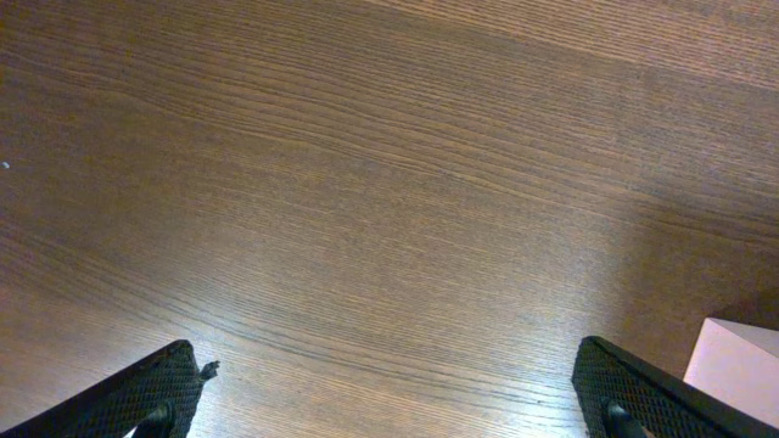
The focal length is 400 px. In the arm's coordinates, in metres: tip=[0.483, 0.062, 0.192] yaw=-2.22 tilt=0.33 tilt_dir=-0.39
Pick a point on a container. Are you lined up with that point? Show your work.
Container: pixel (737, 364)
Where the gripper would land: (415, 229)
Error right in the picture ≈ 0.201 m
Error up in the picture ≈ -0.072 m
Picture right, in the arm's axes = (cos(yaw), sin(yaw)) = (cos(-2.22), sin(-2.22)) = (-0.605, -0.797)
Picture up, in the arm's axes = (-sin(yaw), cos(yaw)) = (0.797, -0.605)
Move = error right × picture right + error up × picture up = 0.201 × (-0.605, -0.797) + (-0.072) × (0.797, -0.605) = (-0.179, -0.117) m
New position = tip + move = (0.483, 0.062) + (-0.179, -0.117) = (0.304, -0.055) m
Distance to move = √((-0.179)² + (-0.117)²) = 0.214 m
Lined up (within 0.02 m)? 0.214 ≥ 0.02, so no
